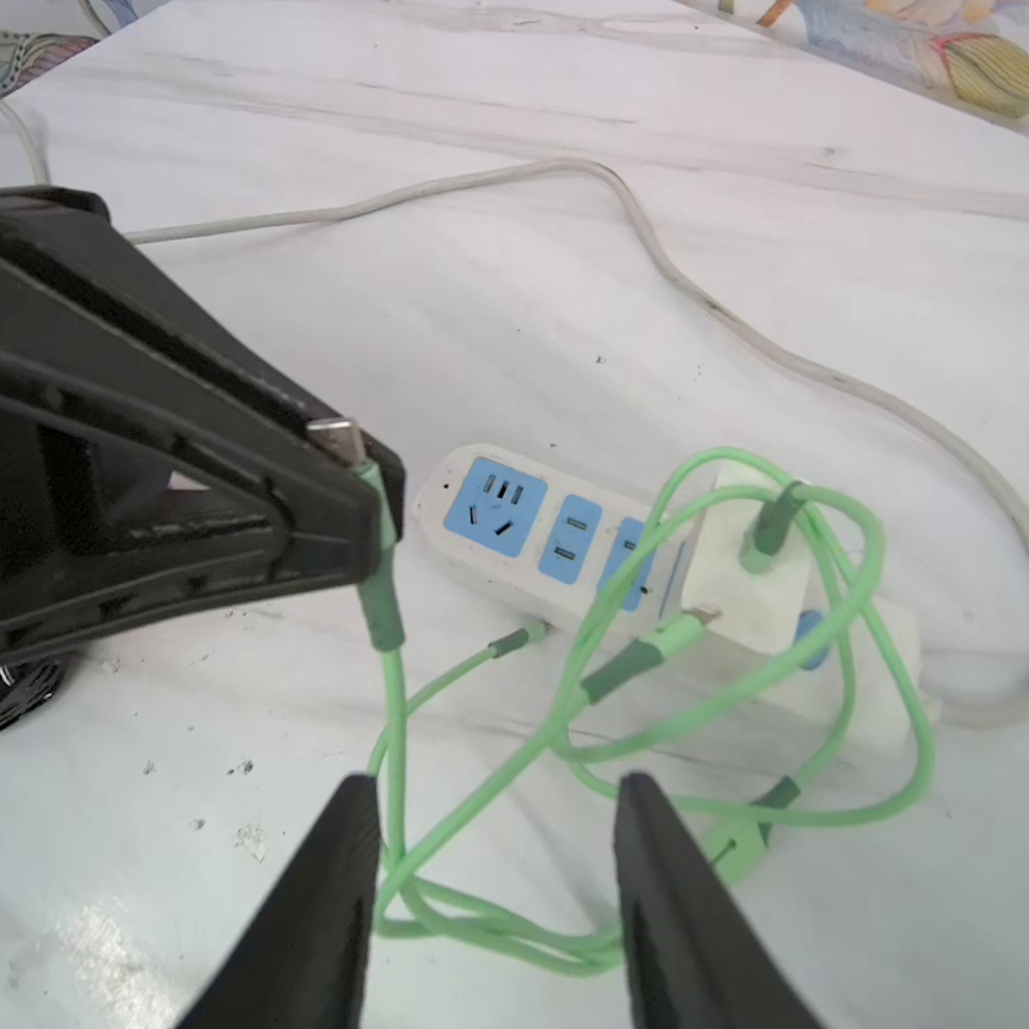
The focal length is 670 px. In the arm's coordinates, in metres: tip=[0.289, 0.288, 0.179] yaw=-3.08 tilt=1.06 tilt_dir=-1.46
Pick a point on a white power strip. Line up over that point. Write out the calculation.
White power strip: at (528, 531)
Spot straight below the gripper: (538, 882)
Offset right in the picture ≈ 0.001 m
Offset up in the picture ≈ 0.109 m
Picture right, in the arm's axes = (cos(yaw), sin(yaw)) = (cos(-3.08), sin(-3.08)) = (-0.998, -0.062)
Picture up, in the arm's axes = (-sin(yaw), cos(yaw)) = (0.062, -0.998)
Move = offset right · picture right + offset up · picture up = 0.001 · (-0.998, -0.062) + 0.109 · (0.062, -0.998) = (0.006, -0.109) m
New position = tip + move = (0.289, 0.288) + (0.006, -0.109) = (0.295, 0.179) m
Length of the move = √(0.006² + (-0.109)²) = 0.109 m
Lined up to begin with (within 0.02 m)? 0.109 ≥ 0.02, so no
